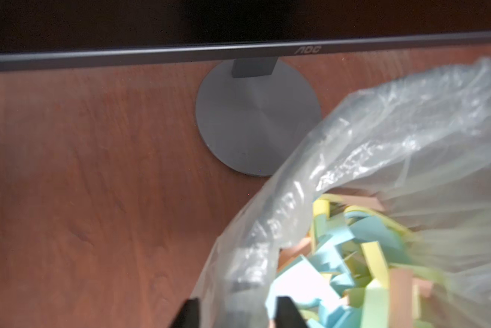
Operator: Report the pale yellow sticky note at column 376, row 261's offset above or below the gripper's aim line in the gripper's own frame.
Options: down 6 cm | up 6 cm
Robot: down 6 cm
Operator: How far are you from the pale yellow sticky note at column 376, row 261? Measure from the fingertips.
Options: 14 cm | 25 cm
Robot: 14 cm
